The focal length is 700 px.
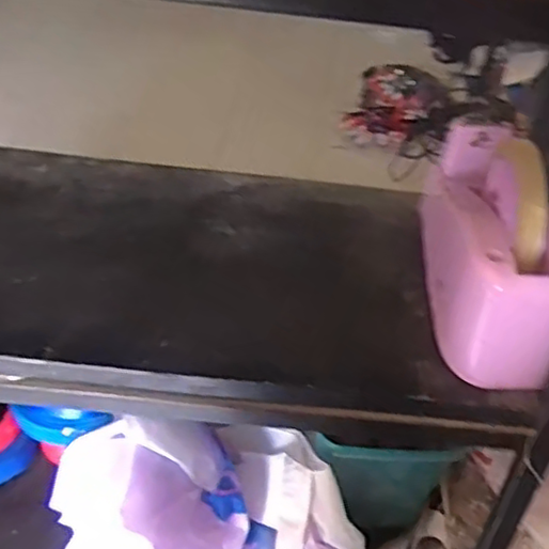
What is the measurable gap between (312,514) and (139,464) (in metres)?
0.14

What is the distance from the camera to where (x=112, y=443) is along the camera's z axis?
57.5cm

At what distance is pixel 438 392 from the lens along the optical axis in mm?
428

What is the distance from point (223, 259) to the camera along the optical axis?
1.723 ft

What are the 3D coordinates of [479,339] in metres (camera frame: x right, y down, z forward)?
(0.127, 0.040, 0.420)

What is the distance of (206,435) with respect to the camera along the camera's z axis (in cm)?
57.8

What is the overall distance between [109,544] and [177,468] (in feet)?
0.37

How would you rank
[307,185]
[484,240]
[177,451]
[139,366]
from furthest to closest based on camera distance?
[307,185]
[177,451]
[139,366]
[484,240]

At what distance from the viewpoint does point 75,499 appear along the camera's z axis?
592mm

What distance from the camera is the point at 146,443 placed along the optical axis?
565 mm

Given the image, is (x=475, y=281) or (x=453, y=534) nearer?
(x=475, y=281)

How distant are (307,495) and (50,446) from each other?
10.93 inches

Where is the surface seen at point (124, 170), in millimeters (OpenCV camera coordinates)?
(-127, -89, 624)

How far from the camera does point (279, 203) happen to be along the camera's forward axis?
0.58 m

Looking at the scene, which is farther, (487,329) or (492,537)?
(492,537)

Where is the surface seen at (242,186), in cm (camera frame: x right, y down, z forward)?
(-2.4, -7.3, 58.9)

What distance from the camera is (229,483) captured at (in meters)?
0.58

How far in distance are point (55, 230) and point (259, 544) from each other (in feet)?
1.02

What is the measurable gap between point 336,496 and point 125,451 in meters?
0.18

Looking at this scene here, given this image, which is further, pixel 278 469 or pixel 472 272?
pixel 278 469

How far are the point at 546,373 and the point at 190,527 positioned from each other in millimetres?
301

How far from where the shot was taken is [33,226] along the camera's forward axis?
0.53m

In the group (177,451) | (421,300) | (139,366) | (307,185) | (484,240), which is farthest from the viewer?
(307,185)
